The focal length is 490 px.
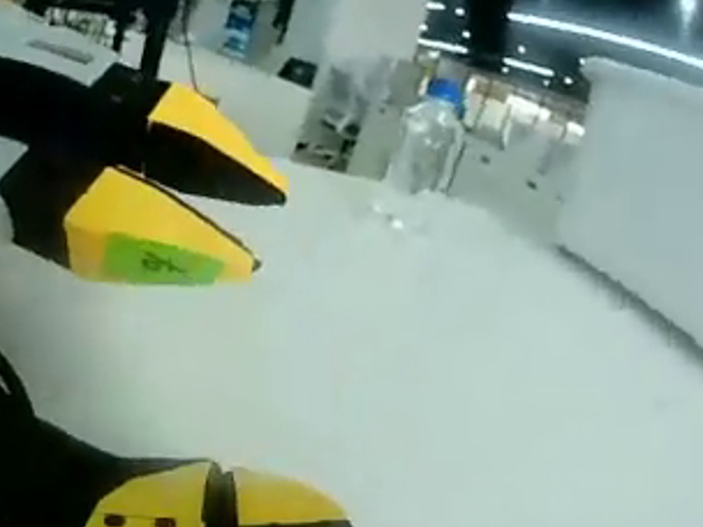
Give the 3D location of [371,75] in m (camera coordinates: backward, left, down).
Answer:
(-4.059, -0.222, -1.624)

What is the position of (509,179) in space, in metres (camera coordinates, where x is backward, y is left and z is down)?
(-2.759, -0.949, -0.473)

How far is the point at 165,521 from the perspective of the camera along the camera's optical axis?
0.074 meters

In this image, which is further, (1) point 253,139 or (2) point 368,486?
(1) point 253,139

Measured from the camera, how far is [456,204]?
0.686 metres

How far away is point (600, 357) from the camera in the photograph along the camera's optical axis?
1.146 feet

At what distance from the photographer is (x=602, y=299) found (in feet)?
1.713

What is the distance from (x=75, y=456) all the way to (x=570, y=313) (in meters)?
0.418

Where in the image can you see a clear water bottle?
[426,165]

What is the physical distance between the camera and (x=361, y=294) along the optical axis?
0.945ft

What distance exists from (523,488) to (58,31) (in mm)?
249

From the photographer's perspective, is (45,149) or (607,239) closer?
(45,149)

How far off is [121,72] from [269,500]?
13.2cm

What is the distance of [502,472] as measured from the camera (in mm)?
183

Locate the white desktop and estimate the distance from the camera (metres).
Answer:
(519, 370), 0.275 metres

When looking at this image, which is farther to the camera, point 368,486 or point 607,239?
point 607,239

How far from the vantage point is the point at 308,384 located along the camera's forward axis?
191 mm

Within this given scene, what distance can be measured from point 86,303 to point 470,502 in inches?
6.59

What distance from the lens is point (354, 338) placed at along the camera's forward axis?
0.239 meters
